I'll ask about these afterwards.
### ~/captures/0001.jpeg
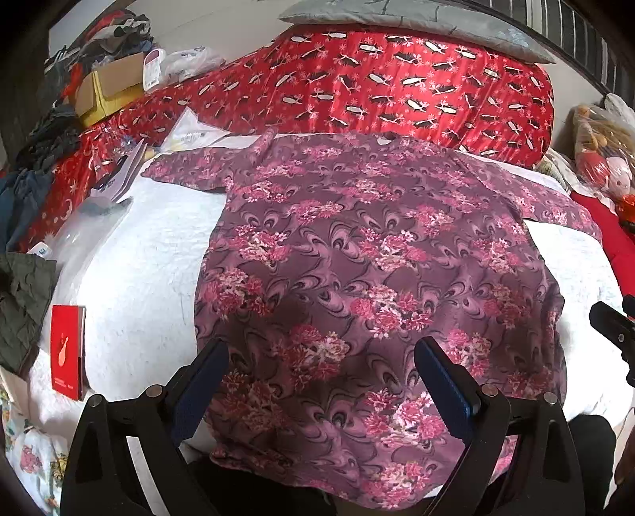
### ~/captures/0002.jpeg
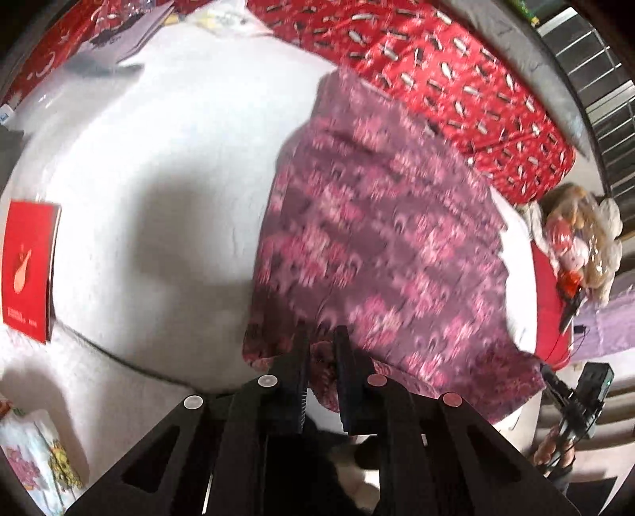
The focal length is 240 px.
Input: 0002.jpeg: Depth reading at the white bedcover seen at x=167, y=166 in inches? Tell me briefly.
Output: Looks like 10.6 inches.
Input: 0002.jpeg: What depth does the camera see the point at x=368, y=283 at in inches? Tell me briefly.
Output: About 9.6 inches from the camera.
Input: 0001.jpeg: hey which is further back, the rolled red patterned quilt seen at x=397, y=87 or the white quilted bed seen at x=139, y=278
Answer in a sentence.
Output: It would be the rolled red patterned quilt.
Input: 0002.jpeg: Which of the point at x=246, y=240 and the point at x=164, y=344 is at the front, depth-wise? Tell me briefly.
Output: The point at x=164, y=344.
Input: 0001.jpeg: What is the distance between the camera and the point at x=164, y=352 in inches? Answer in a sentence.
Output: The point at x=164, y=352 sits about 10.2 inches away.
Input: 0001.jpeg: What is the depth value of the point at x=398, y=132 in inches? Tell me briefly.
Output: 27.3 inches, roughly.
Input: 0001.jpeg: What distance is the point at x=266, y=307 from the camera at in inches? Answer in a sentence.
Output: The depth is 9.6 inches.
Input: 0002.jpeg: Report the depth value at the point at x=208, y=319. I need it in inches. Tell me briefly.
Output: Close to 9.7 inches.
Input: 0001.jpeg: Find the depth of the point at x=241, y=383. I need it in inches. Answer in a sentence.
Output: I'd say 7.9 inches.
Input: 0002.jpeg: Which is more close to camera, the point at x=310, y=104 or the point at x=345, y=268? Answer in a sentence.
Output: That's the point at x=345, y=268.
